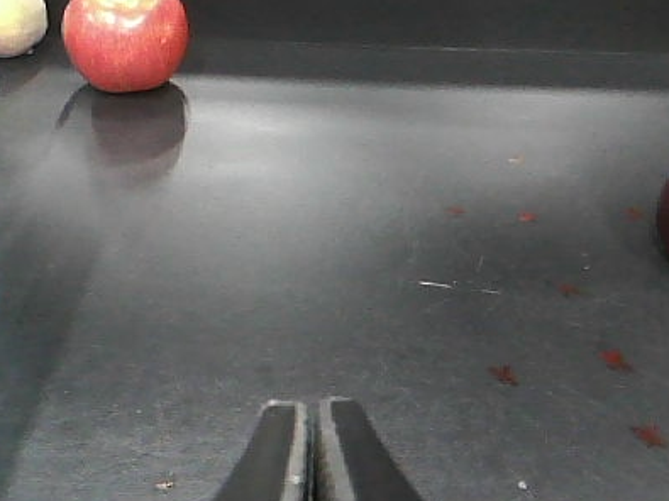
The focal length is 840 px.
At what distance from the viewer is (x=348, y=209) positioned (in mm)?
581

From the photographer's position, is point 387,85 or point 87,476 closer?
point 87,476

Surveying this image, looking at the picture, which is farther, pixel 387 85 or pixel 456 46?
pixel 456 46

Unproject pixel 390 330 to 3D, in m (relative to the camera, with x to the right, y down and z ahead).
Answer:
(0.032, 0.046, 0.479)

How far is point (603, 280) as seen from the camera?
52.7cm

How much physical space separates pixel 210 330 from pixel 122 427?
0.270 ft

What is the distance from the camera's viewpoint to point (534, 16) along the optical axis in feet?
2.609

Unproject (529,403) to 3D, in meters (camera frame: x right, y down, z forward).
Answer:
(0.101, 0.080, 0.438)

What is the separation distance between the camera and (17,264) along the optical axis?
0.508m

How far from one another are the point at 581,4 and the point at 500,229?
0.329 metres

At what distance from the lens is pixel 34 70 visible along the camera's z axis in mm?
726

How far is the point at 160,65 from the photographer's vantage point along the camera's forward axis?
26.69 inches

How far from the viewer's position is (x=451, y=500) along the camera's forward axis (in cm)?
38.6

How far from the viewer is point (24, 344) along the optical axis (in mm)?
452

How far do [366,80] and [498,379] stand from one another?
0.375 m

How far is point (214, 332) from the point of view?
469 millimetres

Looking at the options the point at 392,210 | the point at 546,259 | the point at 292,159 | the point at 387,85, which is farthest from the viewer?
the point at 387,85

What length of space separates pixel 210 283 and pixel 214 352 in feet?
0.201

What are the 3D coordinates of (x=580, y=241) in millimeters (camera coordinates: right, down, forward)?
(163, -6, 562)

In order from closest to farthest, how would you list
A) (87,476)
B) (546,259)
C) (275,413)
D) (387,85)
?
(275,413) → (87,476) → (546,259) → (387,85)

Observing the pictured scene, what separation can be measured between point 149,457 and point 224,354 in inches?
3.08

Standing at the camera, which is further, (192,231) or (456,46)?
(456,46)

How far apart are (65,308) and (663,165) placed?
451 mm
